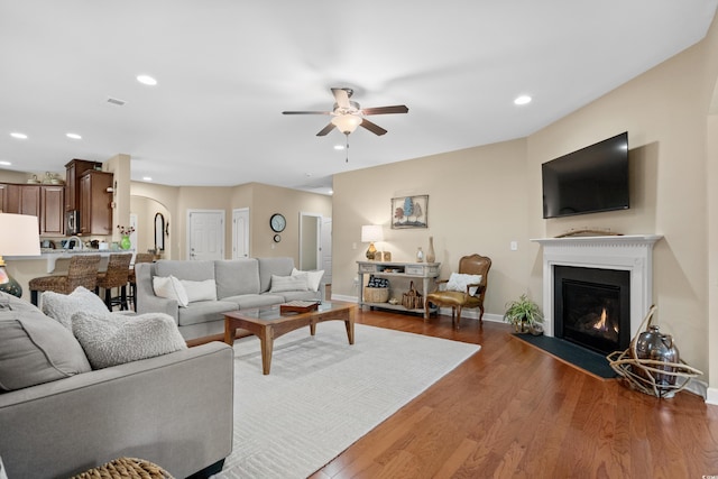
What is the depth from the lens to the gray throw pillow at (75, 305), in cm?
170.6
